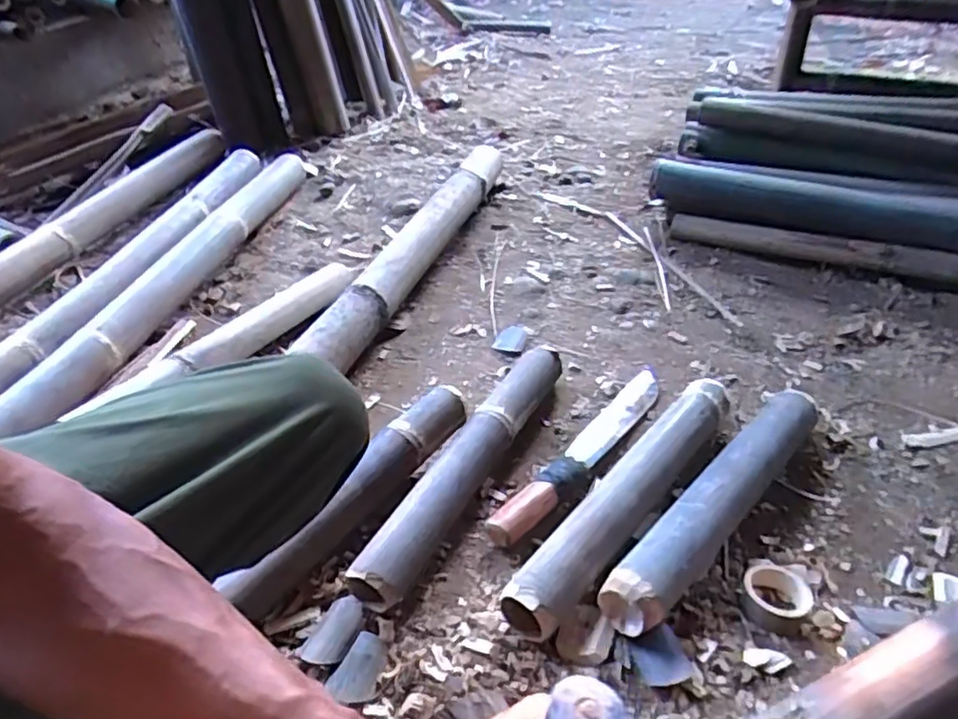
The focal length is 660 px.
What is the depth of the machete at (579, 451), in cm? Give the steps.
Opposite edges: (493, 544), (658, 385)
Physical size ≈ 26.5 cm
Apparent size = √((658 − 493)² + (544 − 385)²) = 229 px
Distance from the camera = focal length × physical size / apparent size = 660 × 26.5 / 229 = 76.4 cm
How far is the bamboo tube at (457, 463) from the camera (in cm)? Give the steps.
Opposite edges: (558, 356), (361, 601)
Physical size ≈ 34.7 cm
Apparent size = √((558 − 361)² + (601 − 356)²) = 314 px
Distance from the camera = focal length × physical size / apparent size = 660 × 34.7 / 314 = 72.9 cm
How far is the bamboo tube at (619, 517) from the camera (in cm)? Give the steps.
Opposite edges: (725, 390), (513, 627)
Physical size ≈ 32.9 cm
Apparent size = √((725 − 513)² + (627 − 390)²) = 318 px
Distance from the camera = focal length × physical size / apparent size = 660 × 32.9 / 318 = 68.3 cm
